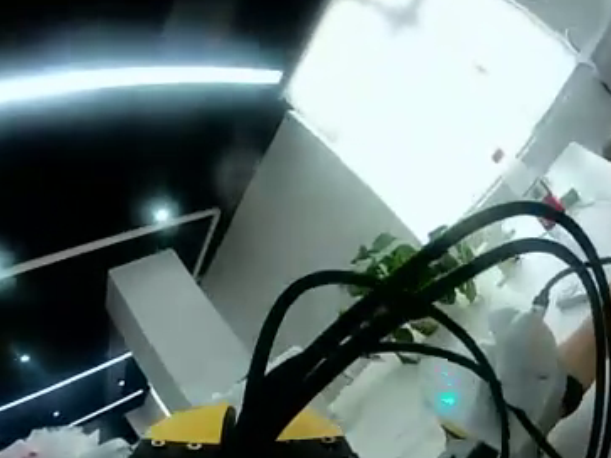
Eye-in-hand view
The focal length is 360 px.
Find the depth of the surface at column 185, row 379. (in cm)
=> About 261.4cm
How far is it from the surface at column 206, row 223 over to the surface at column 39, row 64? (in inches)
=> About 101.7in
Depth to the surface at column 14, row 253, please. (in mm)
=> About 2159mm
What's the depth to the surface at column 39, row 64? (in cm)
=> About 147.3cm
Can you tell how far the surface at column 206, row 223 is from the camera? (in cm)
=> About 385.3cm
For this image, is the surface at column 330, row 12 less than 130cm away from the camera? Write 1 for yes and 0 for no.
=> 0
